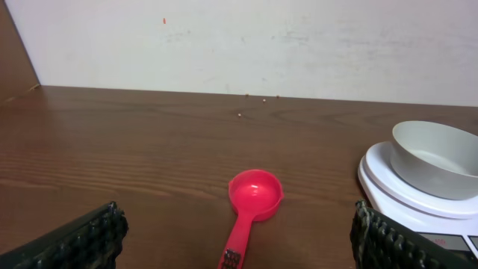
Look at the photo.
- the scale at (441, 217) from gripper fingertips: 293 millimetres
- fingertips to the bowl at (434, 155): 365 millimetres
- tool tip to the scoop at (256, 194): 225 millimetres
